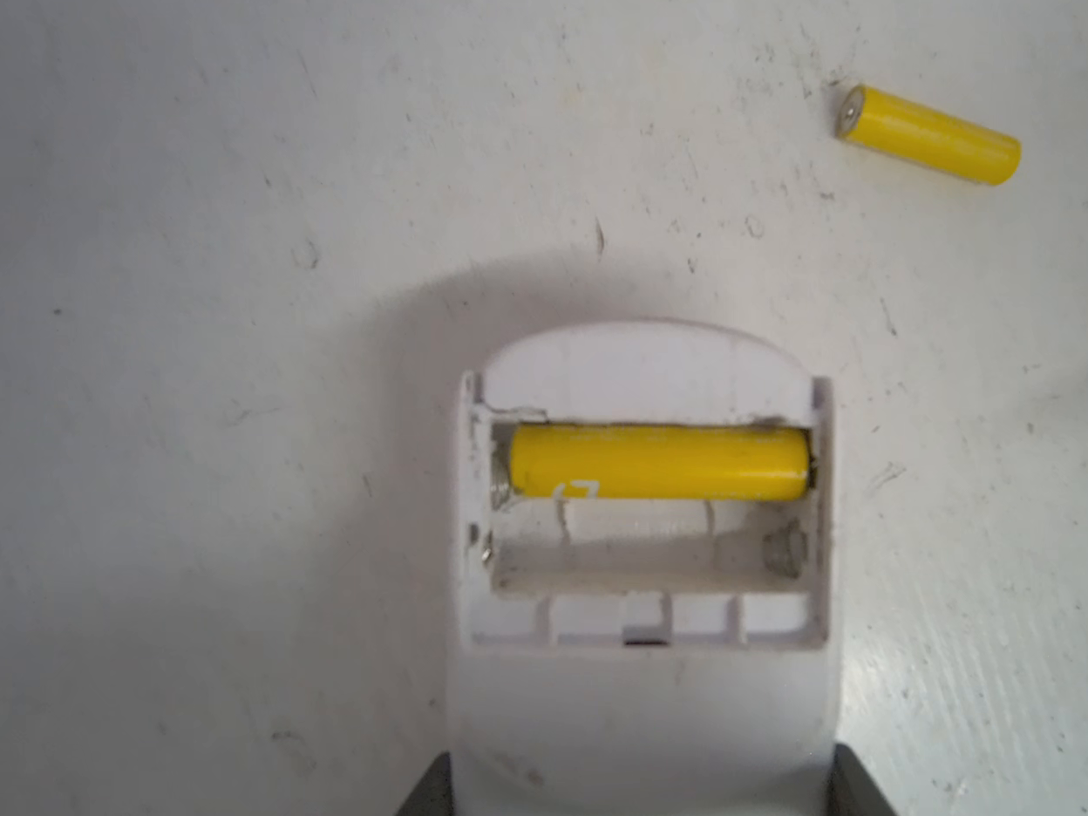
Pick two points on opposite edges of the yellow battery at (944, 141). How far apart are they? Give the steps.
Actual size ~ 4.4 cm
Edges: (841, 108), (1017, 165)
Size in pixels = sqrt((1017 - 841)**2 + (165 - 108)**2) = 185 px
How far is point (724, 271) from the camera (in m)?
0.123
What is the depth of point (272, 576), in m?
0.097
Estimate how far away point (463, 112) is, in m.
0.111
